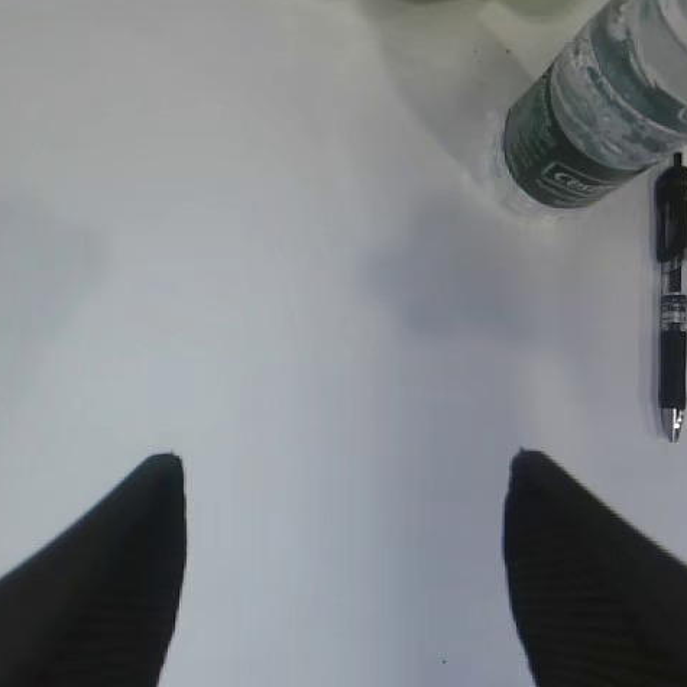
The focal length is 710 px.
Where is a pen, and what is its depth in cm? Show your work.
Location: (671, 191)
Endpoints: (672, 167), (672, 441)
Apparent size = 441 - 167 = 274 px
Actual size ≈ 13.8 cm
Depth = focal length × actual size / apparent size = 710 × 13.8 / 274 = 35.8 cm
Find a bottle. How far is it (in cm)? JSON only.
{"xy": [661, 64], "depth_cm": 23.6}
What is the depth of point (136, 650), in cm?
9.6
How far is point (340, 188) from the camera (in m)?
0.352
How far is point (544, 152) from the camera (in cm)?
30.2
